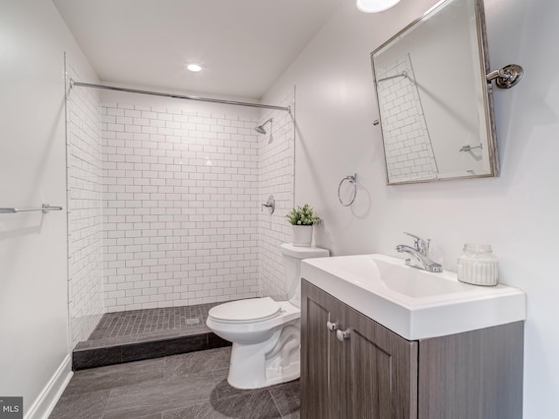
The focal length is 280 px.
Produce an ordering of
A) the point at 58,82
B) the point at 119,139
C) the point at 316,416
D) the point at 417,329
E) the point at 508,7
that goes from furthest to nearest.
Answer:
1. the point at 119,139
2. the point at 58,82
3. the point at 316,416
4. the point at 508,7
5. the point at 417,329

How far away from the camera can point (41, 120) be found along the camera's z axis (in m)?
1.68

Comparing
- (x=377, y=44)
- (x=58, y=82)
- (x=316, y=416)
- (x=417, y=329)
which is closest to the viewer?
(x=417, y=329)

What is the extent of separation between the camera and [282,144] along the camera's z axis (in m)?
2.87

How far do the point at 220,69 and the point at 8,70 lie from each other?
1.75 meters

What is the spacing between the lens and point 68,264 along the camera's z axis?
81.8 inches

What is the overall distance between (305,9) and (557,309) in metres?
2.04

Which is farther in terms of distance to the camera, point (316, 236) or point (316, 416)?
point (316, 236)

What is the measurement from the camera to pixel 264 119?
3.40m

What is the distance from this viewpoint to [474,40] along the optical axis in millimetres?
1018

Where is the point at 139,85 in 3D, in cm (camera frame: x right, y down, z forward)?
(-158, -140, 310)

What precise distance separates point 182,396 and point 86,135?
7.64 ft

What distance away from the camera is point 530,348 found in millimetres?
946

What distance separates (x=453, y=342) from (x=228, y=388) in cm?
169

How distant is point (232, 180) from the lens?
3450 millimetres

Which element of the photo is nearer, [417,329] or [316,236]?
[417,329]

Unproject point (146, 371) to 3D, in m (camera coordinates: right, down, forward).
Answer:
(-1.06, 1.28, 2.19)

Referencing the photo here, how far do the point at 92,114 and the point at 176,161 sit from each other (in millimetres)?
912

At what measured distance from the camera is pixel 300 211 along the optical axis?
216cm

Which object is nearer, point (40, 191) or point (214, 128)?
point (40, 191)

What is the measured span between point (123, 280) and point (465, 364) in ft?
10.4

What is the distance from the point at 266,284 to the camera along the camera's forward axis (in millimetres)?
3295

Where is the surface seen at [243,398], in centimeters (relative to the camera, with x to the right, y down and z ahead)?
(-24, 127, 188)
